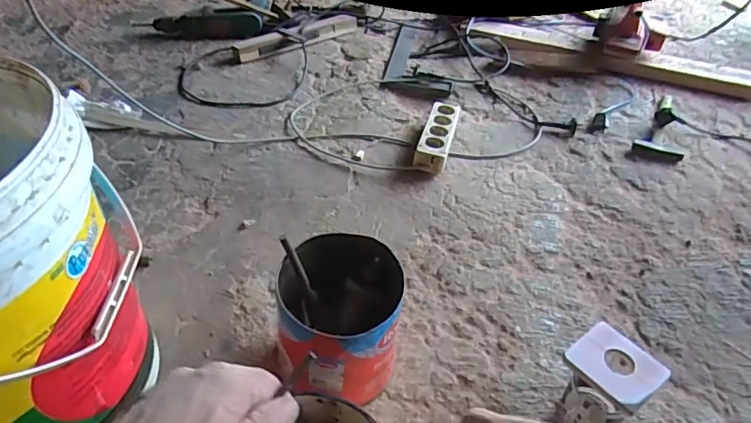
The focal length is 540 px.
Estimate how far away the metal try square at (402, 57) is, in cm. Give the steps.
Endpoints: (385, 64), (452, 88)
Actual size: about 17.5 cm
Size in pixels = sqrt((452 - 385)^2 + (88 - 64)^2) = 71 px
Distance = focal length * actual size / size in pixels = 540 * 17.5 / 71 = 133.1 cm
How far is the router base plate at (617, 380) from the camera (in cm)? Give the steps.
Endpoints: (578, 338), (651, 395)
Actual size: about 10.1 cm
Size in pixels = sqrt((651 - 578)^2 + (395 - 338)^2) = 93 px
Distance = focal length * actual size / size in pixels = 540 * 10.1 / 93 = 58.6 cm
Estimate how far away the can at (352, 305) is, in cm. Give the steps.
Endpoints: (357, 234), (358, 406)
Actual size: about 20.9 cm
Size in pixels = sqrt((358 - 357)^2 + (406 - 234)^2) = 172 px
Distance = focal length * actual size / size in pixels = 540 * 20.9 / 172 = 65.6 cm
